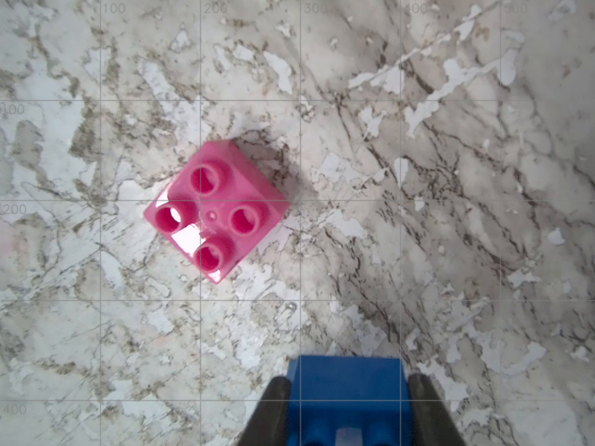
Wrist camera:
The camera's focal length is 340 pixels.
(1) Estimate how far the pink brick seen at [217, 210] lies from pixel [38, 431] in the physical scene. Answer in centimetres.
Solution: 13.2 cm
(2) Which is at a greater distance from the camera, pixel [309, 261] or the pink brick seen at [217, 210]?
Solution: pixel [309, 261]
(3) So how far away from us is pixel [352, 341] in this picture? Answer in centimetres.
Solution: 13.7 cm
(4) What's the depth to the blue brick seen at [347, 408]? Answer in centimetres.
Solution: 7.3 cm
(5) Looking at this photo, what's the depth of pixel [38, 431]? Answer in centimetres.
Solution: 16.3 cm
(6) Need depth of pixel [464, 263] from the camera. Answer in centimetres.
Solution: 12.4 cm
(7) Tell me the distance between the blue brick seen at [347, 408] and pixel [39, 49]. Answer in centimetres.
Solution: 14.3 cm
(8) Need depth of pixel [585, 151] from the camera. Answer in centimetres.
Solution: 10.9 cm
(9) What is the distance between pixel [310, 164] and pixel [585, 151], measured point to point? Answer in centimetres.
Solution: 10.0 cm
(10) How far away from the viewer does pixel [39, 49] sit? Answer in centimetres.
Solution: 12.3 cm
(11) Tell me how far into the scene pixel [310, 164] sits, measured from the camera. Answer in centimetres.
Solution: 12.2 cm
